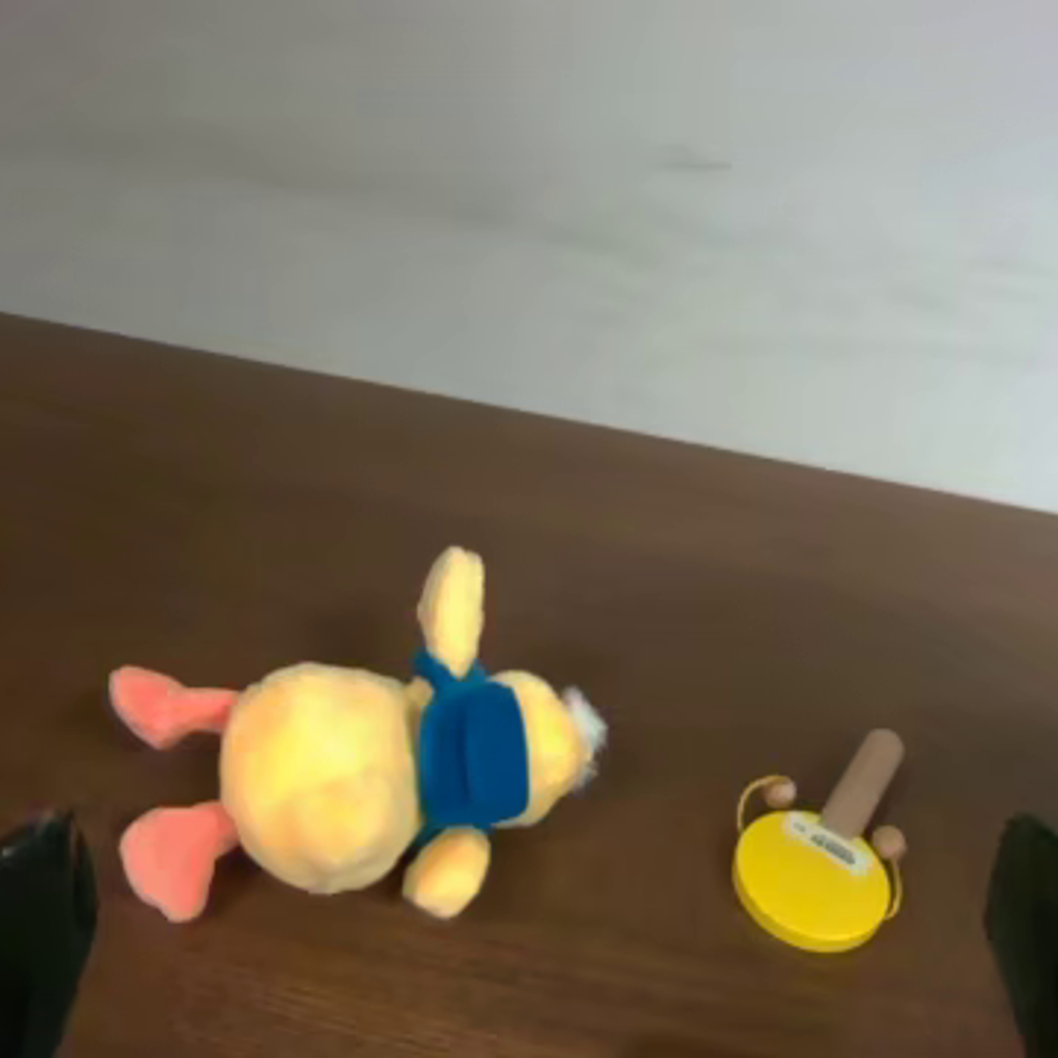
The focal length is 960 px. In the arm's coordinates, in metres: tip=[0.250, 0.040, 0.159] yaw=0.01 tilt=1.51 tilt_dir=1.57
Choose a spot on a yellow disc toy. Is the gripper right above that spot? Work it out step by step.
Yellow disc toy: pixel (815, 883)
Going straight down, the gripper lands: below the picture
Error right in the picture ≈ 0.111 m
Error up in the picture ≈ 0.148 m
Picture right, in the arm's axes = (cos(yaw), sin(yaw)) = (cos(0.01), sin(0.01)) = (1.000, 0.010)
Picture up, in the arm's axes = (-sin(yaw), cos(yaw)) = (-0.010, 1.000)
Move = error right × picture right + error up × picture up = 0.111 × (1.000, 0.010) + 0.148 × (-0.010, 1.000) = (0.110, 0.149) m
Target = tip + move = (0.250, 0.040) + (0.110, 0.149) = (0.360, 0.189) m
Length of the move = √(0.110² + 0.149²) = 0.185 m
Lined up (within 0.02 m)? 0.185 ≥ 0.02, so no
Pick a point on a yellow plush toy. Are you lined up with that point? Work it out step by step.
Yellow plush toy: pixel (377, 765)
Going straight down, the gripper lands: below the picture
Error right in the picture ≈ -0.032 m
Error up in the picture ≈ 0.137 m
Picture right, in the arm's axes = (cos(yaw), sin(yaw)) = (cos(0.01), sin(0.01)) = (1.000, 0.010)
Picture up, in the arm's axes = (-sin(yaw), cos(yaw)) = (-0.010, 1.000)
Move = error right × picture right + error up × picture up = -0.032 × (1.000, 0.010) + 0.137 × (-0.010, 1.000) = (-0.033, 0.137) m
Target = tip + move = (0.250, 0.040) + (-0.033, 0.137) = (0.217, 0.177) m
Length of the move = √((-0.033)² + 0.137²) = 0.141 m
Lined up (within 0.02 m)? 0.141 ≥ 0.02, so no
